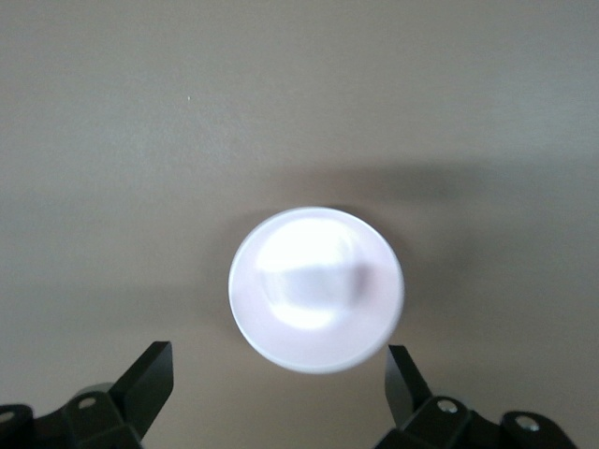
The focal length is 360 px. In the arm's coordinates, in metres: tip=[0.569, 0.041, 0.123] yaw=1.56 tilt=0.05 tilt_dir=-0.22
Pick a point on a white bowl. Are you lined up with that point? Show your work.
White bowl: pixel (316, 280)
Spot straight below the gripper: (291, 285)
Offset right in the picture ≈ 0.020 m
Offset up in the picture ≈ 0.003 m
Picture right, in the arm's axes = (cos(yaw), sin(yaw)) = (cos(1.56), sin(1.56)) = (0.011, 1.000)
Picture up, in the arm's axes = (-sin(yaw), cos(yaw)) = (-1.000, 0.011)
Move = offset right × picture right + offset up × picture up = 0.020 × (0.011, 1.000) + 0.003 × (-1.000, 0.011) = (-0.003, 0.020) m
Target = tip + move = (0.569, 0.041) + (-0.003, 0.020) = (0.566, 0.061) m
Length of the move = √((-0.003)² + 0.020²) = 0.02022 m
Lined up (within 0.02 m)? 0.02022 ≥ 0.02, so no
